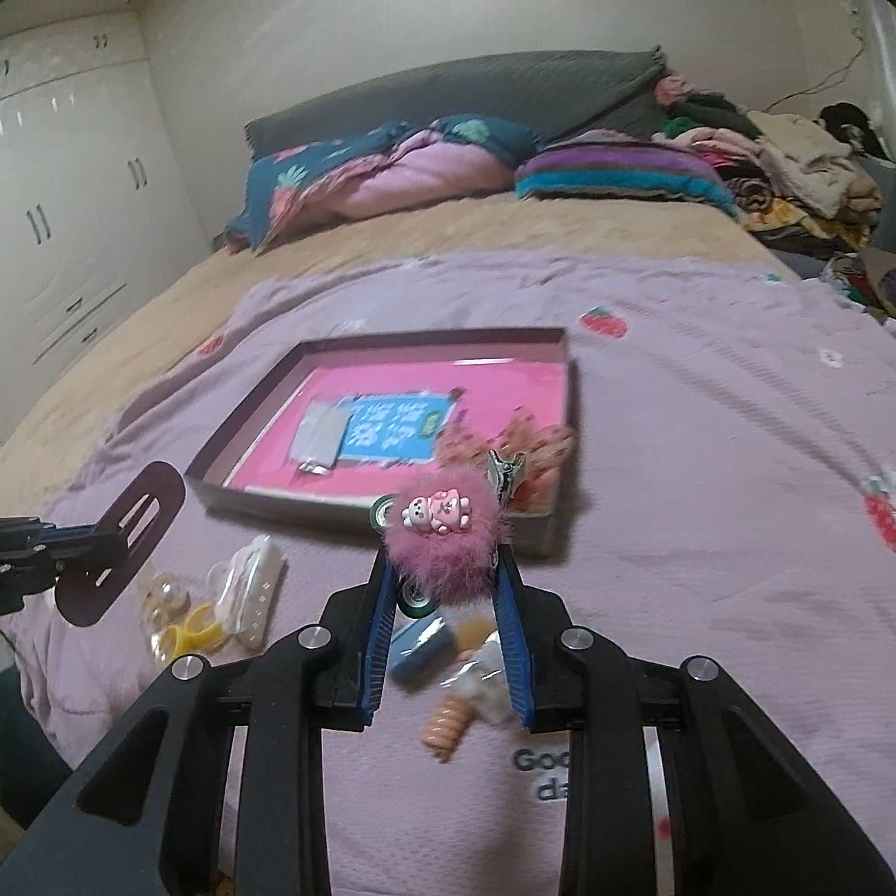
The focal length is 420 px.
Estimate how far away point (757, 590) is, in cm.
18.9
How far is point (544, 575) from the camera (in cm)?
23.9
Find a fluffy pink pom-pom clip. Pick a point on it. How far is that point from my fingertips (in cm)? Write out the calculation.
Where the fingertips would meet: at (447, 569), depth: about 12.9 cm
Fluffy pink pom-pom clip: at (442, 533), depth: about 10.6 cm
Ahead = object depth - fingertip depth = 10.6 - 12.9 = -2.3 cm
Right of the fingertips: about -0.2 cm
Down from the fingertips: about -1.6 cm
Total distance = sqrt(ahead^2 + right^2 + down^2) = sqrt((-2.3)^2 + (-0.2)^2 + (-1.6)^2) = 2.8 cm
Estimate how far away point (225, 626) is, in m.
0.23
